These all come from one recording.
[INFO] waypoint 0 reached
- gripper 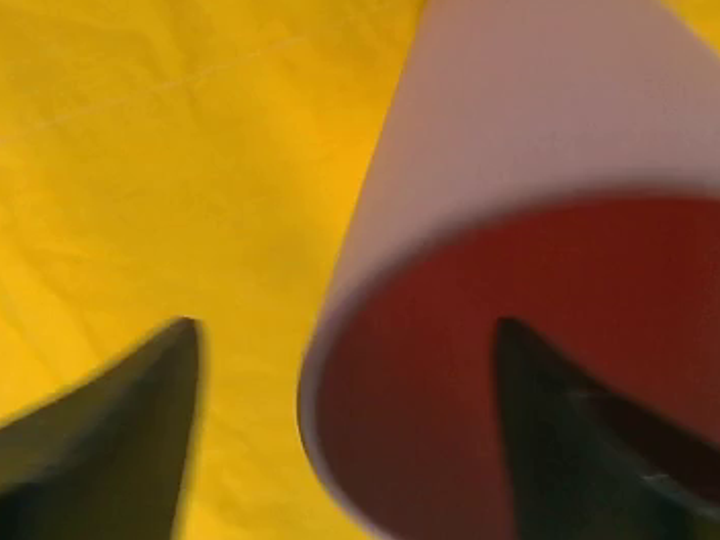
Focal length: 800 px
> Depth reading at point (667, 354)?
about 155 mm
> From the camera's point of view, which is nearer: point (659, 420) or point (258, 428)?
point (659, 420)
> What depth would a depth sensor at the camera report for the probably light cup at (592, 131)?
about 101 mm
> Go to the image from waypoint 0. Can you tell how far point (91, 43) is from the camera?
about 222 mm
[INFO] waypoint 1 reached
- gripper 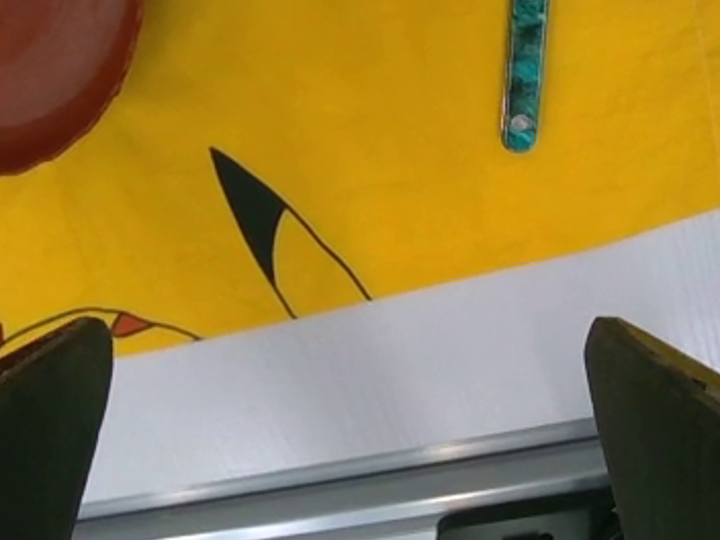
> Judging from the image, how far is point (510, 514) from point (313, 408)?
about 103 mm
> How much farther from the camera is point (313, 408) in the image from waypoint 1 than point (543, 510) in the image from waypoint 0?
248 mm
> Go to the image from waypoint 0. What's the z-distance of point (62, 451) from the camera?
about 86 mm
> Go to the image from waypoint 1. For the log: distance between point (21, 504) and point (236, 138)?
about 201 mm
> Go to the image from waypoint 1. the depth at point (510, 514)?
about 372 mm
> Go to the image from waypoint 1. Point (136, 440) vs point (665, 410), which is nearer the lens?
point (665, 410)
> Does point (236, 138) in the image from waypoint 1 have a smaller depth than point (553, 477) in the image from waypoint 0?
no
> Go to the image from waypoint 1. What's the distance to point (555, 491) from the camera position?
about 365 mm
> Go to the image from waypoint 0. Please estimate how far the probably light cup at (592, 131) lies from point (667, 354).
about 70 mm
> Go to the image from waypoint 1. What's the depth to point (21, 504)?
about 112 mm
